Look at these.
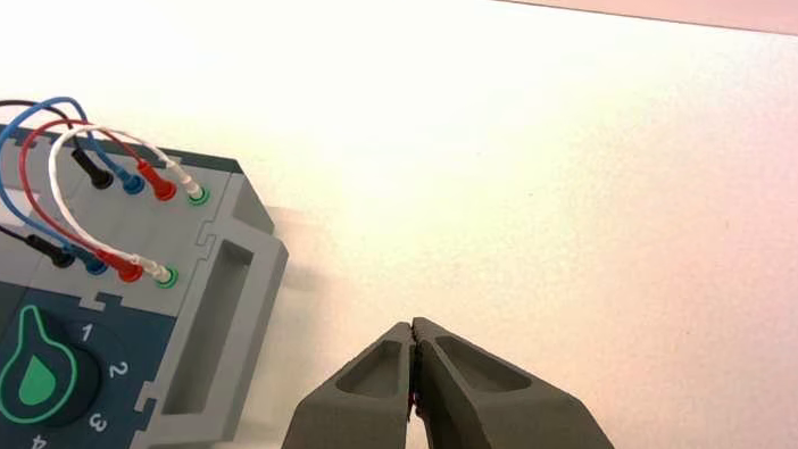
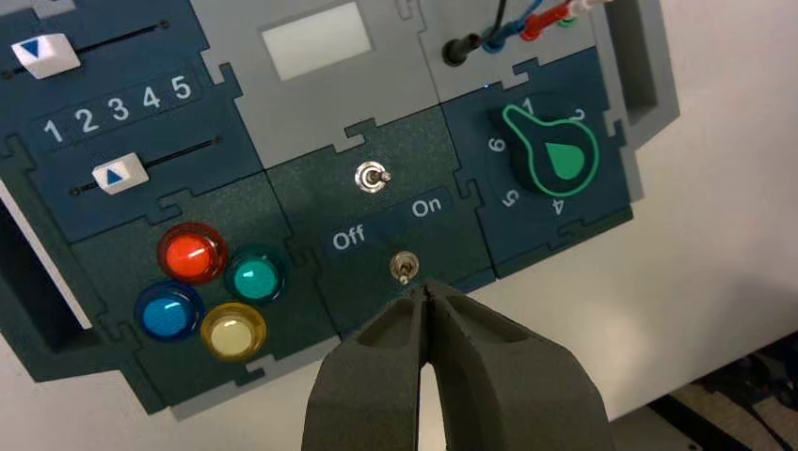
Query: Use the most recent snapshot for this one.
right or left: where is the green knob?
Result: right
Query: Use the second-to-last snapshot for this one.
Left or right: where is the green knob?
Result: left
